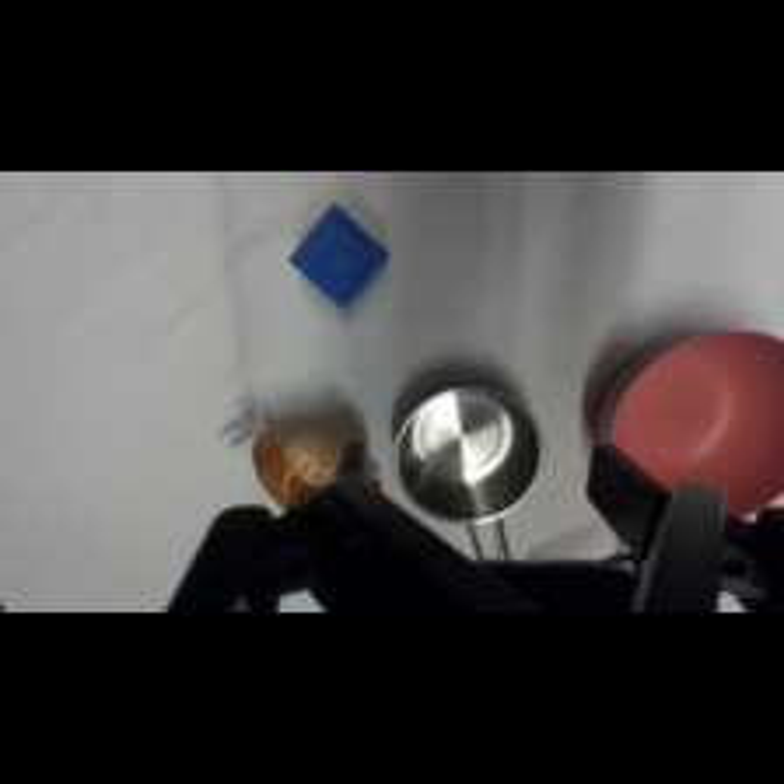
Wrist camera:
In terms of distance to the camera, between the pink bowl and the blue cube the larger belongs to the pink bowl.
The breadth of the blue cube is about 5.5 cm.
